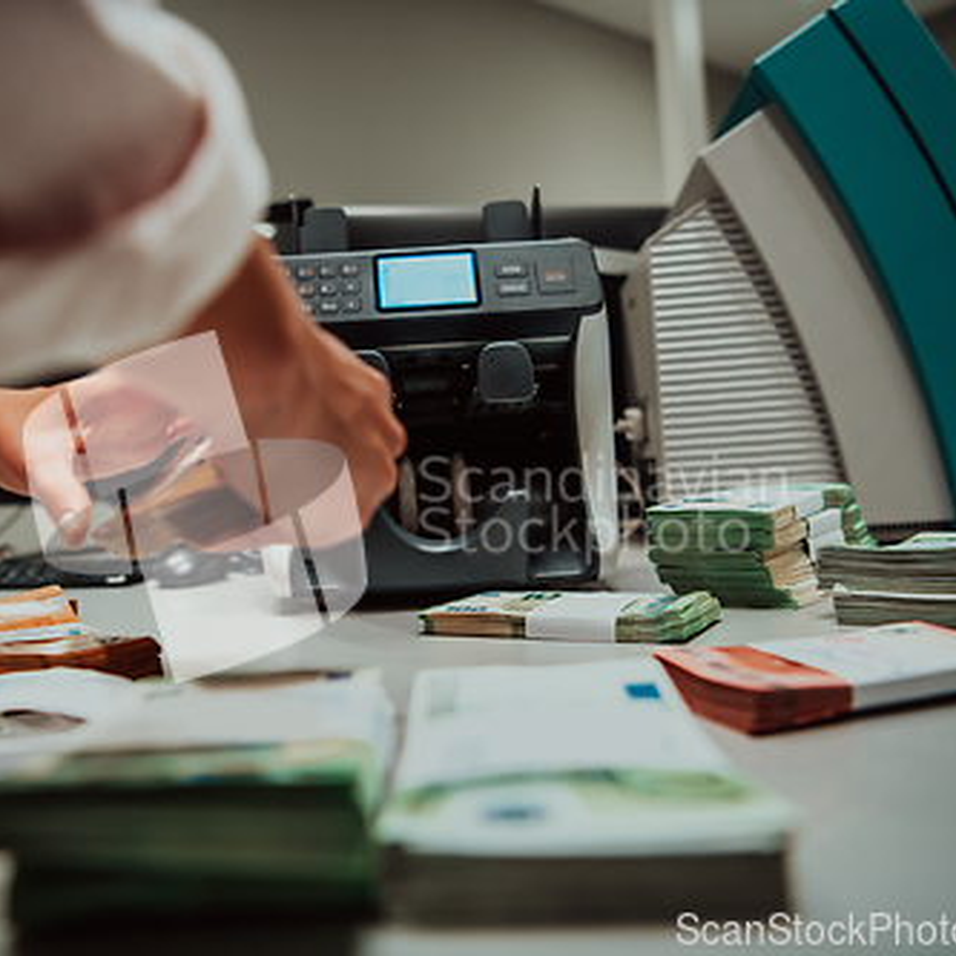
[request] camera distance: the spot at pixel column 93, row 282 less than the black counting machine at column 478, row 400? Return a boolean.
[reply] true
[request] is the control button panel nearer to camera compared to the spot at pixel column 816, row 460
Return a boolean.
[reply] true
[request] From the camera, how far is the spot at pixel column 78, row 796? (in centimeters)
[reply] about 25.8 cm
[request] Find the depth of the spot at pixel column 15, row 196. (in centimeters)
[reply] about 24.1 cm
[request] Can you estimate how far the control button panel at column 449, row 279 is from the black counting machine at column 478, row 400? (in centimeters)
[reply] about 8.8 cm
